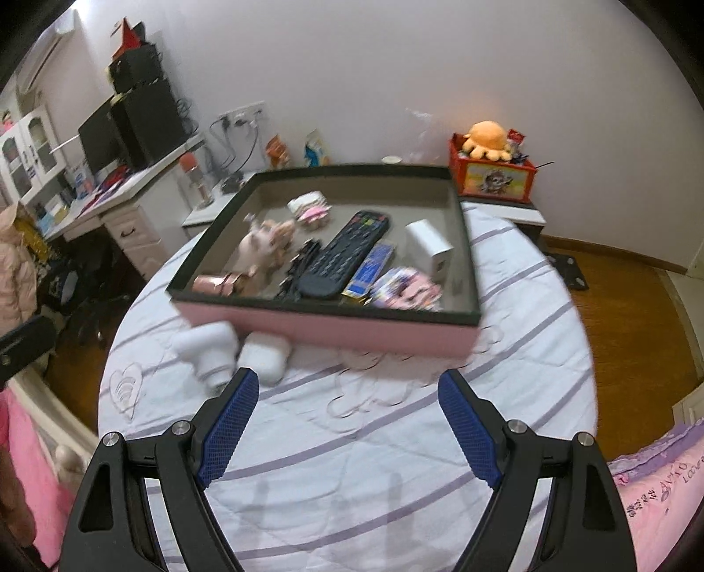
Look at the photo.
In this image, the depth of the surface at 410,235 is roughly ten inches.
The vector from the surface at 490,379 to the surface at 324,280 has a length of seven inches.
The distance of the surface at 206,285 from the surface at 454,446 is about ten inches.
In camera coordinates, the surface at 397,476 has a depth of six inches.
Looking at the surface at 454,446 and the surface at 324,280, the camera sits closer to the surface at 454,446.
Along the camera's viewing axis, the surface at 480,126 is twenty-nine inches out.
